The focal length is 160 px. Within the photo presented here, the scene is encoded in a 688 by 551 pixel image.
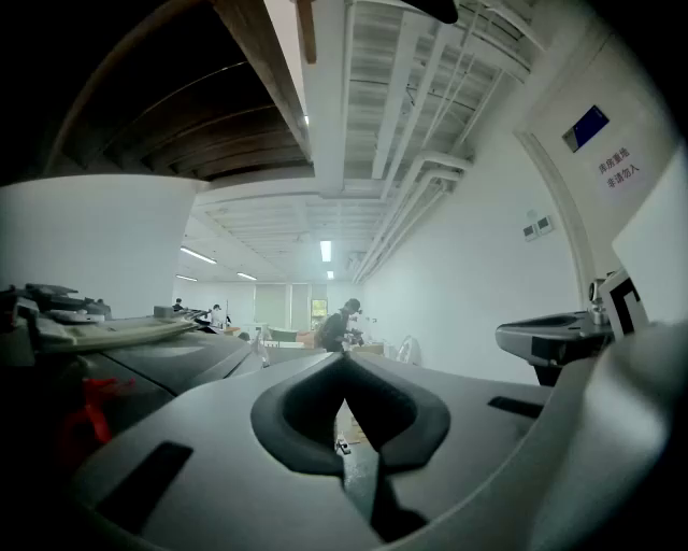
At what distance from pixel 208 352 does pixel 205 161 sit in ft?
5.313

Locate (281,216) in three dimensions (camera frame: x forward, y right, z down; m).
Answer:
(2.638, -1.050, -0.983)

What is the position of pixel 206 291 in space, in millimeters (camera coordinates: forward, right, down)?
(4520, -4505, 584)

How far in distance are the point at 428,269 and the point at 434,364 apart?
1274mm

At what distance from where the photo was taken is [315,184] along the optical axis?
1.623 meters

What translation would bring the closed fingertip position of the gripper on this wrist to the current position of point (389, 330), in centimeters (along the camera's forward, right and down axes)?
(347.3, 109.9, 127.7)

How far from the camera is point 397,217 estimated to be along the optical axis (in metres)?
2.208

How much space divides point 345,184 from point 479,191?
4.387 feet

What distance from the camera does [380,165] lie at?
1.330 meters

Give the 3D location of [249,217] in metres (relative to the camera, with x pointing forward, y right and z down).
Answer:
(2.576, -1.623, -0.986)

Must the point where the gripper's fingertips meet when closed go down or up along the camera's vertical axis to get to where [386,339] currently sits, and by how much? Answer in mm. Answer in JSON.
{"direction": "down", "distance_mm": 1561}

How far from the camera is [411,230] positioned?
8.397 feet

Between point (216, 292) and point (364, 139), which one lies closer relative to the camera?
point (364, 139)

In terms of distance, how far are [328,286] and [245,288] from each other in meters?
2.793

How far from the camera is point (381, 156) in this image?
48.80 inches

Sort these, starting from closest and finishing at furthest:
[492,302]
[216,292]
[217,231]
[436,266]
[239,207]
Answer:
[492,302], [436,266], [239,207], [217,231], [216,292]

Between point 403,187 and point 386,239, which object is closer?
point 403,187

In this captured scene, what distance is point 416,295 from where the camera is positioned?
7.982 ft

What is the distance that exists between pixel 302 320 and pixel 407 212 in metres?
4.552

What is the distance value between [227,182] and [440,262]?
268.0cm

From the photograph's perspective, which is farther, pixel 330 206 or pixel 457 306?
pixel 330 206

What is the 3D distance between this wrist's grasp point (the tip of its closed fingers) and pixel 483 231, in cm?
163.2

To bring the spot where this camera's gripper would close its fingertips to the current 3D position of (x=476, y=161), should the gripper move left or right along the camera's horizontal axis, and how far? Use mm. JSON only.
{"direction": "right", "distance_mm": 1197}

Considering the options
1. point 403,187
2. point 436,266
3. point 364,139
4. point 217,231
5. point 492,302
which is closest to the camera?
point 492,302

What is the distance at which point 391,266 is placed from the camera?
11.649ft

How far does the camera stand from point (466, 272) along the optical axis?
137.8 centimetres

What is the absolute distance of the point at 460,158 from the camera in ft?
3.548
